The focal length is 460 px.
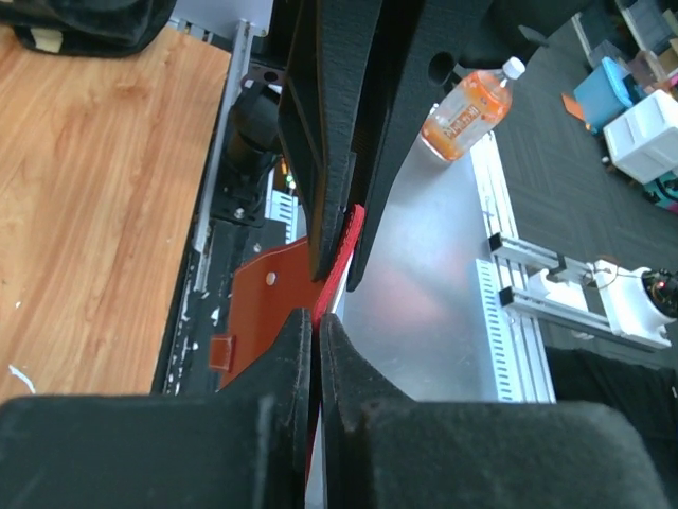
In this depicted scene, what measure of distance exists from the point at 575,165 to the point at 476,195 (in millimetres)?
2762

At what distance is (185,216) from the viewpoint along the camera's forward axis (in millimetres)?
549

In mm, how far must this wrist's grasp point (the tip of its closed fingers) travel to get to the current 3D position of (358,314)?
469

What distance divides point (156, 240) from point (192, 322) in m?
0.106

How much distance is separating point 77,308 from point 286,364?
1.405 feet

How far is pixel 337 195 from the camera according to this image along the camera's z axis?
150mm

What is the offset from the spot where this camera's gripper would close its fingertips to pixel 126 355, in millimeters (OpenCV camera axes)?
(-205, 81, 296)

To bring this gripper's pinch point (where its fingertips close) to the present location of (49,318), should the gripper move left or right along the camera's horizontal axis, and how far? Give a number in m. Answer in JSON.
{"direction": "left", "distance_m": 0.271}

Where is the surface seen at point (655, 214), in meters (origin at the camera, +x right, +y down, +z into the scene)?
(2.393, -0.301, 3.544)

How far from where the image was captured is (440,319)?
2.254 feet

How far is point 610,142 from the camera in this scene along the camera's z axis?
11.487 ft

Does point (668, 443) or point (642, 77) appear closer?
point (668, 443)

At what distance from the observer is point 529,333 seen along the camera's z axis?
30.60 inches

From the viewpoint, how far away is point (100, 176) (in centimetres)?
51.7

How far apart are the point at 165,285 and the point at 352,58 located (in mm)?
422

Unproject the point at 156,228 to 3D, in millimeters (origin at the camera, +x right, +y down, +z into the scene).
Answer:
(-213, -30, 523)

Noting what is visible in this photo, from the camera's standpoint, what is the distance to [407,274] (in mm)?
697

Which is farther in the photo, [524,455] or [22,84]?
[22,84]

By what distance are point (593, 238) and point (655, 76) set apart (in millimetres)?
1820

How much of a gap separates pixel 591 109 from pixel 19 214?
4166mm

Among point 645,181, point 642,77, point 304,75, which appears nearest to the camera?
point 304,75

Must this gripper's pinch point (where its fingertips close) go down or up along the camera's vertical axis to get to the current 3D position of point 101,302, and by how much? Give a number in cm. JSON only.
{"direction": "down", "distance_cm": 2.9}

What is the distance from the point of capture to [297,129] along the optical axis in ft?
0.616

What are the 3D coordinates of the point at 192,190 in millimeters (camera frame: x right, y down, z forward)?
(-186, -81, 572)

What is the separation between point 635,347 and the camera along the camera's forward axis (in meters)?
0.901

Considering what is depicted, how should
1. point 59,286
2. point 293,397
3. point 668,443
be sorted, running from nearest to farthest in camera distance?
point 293,397
point 59,286
point 668,443

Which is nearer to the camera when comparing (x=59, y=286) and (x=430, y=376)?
(x=59, y=286)
